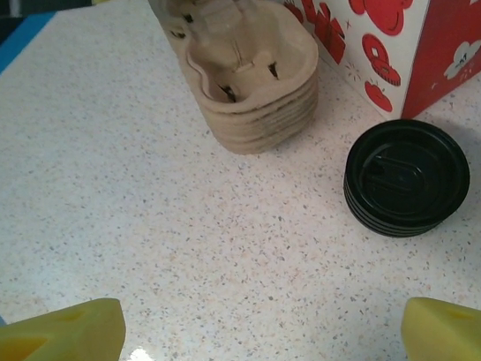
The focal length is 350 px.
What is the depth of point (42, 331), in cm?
7.1
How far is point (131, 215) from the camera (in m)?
0.38
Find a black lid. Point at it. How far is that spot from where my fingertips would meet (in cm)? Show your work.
Where the fingertips would meet: pixel (262, 315), depth ~ 9.3 cm
Black lid: pixel (408, 170), depth ~ 28.0 cm
Ahead = object depth - fingertip depth = 28.0 - 9.3 = 18.7 cm
Right of the fingertips ~ 12.1 cm
Down from the fingertips ~ -4.8 cm
Distance = sqrt(ahead**2 + right**2 + down**2) = sqrt(18.7**2 + 12.1**2 + (-4.8)**2) = 22.8 cm
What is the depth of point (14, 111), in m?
0.50
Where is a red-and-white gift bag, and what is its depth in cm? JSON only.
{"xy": [406, 35], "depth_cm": 24.1}
